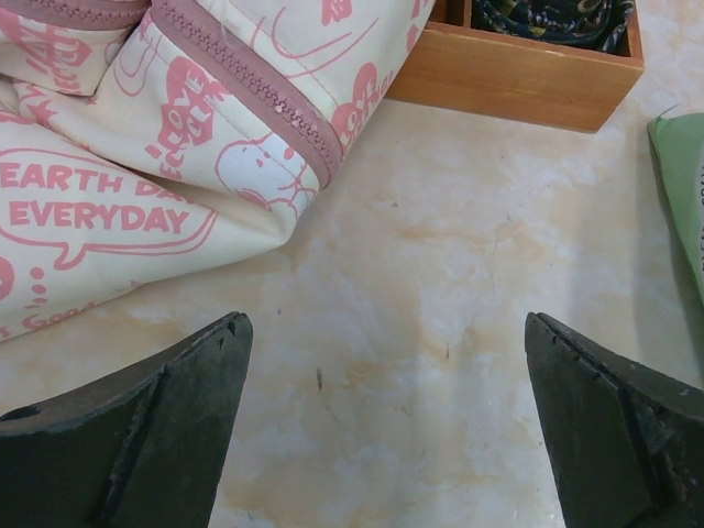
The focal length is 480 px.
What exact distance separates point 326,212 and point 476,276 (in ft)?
0.257

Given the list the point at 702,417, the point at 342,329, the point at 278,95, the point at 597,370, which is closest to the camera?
the point at 702,417

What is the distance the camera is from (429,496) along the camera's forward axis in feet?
0.599

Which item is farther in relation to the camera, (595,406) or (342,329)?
(342,329)

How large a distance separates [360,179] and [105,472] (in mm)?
187

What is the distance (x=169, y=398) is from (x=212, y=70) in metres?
0.113

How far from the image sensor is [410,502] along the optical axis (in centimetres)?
18.2

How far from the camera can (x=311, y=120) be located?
0.162 meters

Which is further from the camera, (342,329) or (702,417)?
(342,329)

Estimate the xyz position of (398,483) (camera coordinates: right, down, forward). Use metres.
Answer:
(0.018, 0.086, 0.184)

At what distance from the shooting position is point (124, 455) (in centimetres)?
8.1

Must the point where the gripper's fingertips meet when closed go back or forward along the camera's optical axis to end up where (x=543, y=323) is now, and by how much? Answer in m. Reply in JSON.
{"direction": "back", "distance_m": 0.021}

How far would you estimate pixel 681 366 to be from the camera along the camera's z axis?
206 millimetres

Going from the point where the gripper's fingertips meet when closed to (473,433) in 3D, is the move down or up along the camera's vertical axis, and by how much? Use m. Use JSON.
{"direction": "down", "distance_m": 0.051}

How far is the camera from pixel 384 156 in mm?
248

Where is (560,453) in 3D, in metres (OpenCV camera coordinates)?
(0.052, 0.047, 0.115)

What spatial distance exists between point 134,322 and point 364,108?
0.429 feet

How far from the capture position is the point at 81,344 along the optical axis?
7.98 inches

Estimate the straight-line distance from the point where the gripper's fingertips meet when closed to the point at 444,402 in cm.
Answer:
6.8

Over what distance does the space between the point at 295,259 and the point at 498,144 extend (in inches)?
5.01

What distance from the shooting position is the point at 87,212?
0.548 feet

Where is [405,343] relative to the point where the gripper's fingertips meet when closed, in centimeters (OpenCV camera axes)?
(1.3, 1.6, 5.8)

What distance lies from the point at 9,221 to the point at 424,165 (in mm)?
176

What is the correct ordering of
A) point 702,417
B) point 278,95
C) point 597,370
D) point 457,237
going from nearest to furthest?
1. point 702,417
2. point 597,370
3. point 278,95
4. point 457,237

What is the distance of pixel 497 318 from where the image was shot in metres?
0.213

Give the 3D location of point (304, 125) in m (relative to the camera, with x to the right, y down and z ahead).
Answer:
(-0.016, -0.046, 0.161)

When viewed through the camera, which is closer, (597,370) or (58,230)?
(597,370)
